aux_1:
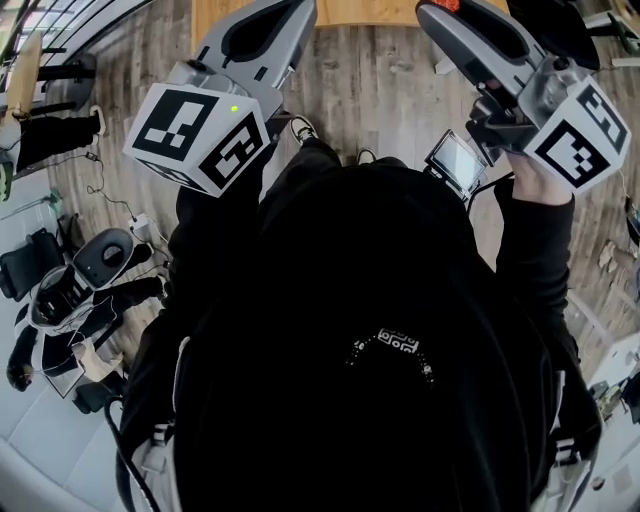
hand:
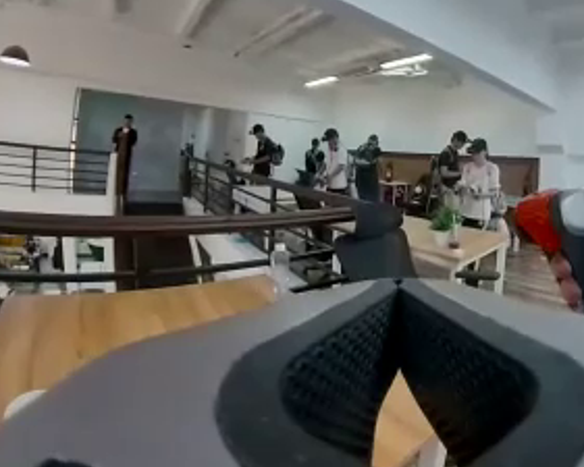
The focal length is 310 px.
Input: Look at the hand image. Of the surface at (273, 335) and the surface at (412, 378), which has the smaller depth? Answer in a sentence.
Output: It's the surface at (273, 335).
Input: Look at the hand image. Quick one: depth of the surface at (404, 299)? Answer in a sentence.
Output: The depth is 4.1 in.
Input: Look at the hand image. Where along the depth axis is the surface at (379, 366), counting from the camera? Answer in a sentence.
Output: The depth is 4.3 in.
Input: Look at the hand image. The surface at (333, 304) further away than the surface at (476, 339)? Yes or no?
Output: yes
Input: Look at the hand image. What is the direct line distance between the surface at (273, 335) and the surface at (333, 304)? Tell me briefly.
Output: About 0.9 in.
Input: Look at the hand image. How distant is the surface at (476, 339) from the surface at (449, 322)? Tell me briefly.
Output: Best guess: 0.5 in.
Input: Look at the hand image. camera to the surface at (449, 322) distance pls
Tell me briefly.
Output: Approximately 3.3 in.
